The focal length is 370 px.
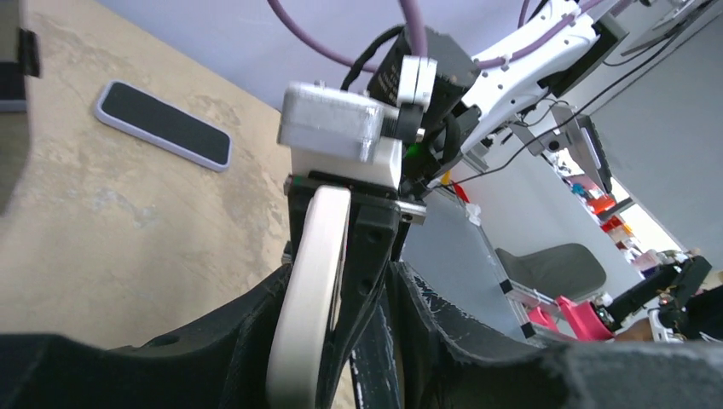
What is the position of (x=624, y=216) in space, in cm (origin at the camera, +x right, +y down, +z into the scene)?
(171.5, 5.3, 241.5)

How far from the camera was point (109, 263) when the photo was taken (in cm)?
30.7

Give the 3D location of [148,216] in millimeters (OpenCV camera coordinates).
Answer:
(-216, 9, 360)

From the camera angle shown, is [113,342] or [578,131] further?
[578,131]

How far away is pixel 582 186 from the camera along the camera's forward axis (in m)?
2.686

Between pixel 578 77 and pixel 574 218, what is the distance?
239.2 centimetres

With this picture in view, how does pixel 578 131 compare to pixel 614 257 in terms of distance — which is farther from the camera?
pixel 614 257

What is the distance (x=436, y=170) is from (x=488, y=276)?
2.048 ft

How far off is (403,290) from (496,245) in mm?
2855

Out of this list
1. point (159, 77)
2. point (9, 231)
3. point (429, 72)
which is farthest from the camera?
point (159, 77)

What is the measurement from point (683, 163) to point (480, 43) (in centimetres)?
228.5

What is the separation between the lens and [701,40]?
93.51 inches

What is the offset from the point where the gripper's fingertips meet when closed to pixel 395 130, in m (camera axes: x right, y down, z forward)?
(0.020, -0.058, 0.007)

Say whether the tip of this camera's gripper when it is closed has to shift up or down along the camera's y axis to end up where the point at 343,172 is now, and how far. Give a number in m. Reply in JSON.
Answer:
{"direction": "up", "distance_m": 0.044}

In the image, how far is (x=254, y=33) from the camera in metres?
0.635

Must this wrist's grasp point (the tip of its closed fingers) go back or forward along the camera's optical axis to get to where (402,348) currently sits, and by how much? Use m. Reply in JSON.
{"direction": "back", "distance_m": 0.038}

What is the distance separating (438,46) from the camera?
0.743 feet

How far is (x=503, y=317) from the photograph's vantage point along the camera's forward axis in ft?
2.515

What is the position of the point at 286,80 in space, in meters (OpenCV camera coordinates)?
(-0.155, -0.247, 0.707)

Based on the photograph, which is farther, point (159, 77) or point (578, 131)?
point (578, 131)

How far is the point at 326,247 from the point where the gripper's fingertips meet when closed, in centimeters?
4.6

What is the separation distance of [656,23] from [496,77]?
641 millimetres

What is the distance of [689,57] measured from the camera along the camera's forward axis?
93.84 inches

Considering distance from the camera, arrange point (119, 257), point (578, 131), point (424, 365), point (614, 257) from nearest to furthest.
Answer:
point (424, 365) < point (119, 257) < point (578, 131) < point (614, 257)

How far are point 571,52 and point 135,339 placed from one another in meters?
0.473

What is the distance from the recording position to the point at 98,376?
0.133 ft

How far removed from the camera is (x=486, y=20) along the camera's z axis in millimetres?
686
